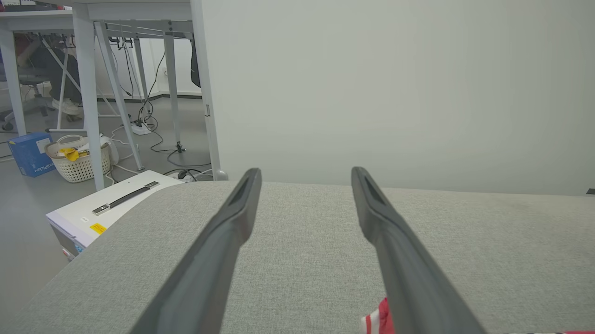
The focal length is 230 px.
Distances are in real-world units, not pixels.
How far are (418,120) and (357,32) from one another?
25.5 cm

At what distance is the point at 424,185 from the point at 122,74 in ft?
7.961

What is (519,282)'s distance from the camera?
0.776 feet

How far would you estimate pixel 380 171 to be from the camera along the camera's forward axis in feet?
2.048

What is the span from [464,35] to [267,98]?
1.503 feet

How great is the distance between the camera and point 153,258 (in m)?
0.264

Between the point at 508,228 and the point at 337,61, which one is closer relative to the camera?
the point at 508,228

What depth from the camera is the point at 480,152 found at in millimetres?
566

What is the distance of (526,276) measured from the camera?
9.60 inches

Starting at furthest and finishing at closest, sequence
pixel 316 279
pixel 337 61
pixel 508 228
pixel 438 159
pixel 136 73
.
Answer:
pixel 136 73, pixel 438 159, pixel 337 61, pixel 508 228, pixel 316 279

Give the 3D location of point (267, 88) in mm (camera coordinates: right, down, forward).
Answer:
(-73, -178, 568)

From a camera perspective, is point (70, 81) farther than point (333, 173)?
Yes

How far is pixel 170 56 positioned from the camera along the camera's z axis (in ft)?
3.810

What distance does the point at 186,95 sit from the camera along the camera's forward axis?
2480 millimetres

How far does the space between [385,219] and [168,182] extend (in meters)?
0.814

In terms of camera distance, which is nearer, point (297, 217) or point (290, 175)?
point (297, 217)

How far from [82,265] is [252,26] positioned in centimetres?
52.5

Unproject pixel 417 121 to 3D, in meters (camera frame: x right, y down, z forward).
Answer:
(0.298, -0.094, 0.554)

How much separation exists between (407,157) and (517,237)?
0.317m

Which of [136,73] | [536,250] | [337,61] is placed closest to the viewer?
[536,250]

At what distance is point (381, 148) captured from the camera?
0.596 meters

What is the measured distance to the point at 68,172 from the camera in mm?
944

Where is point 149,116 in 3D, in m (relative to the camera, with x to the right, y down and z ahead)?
(-1.131, -0.332, 1.726)
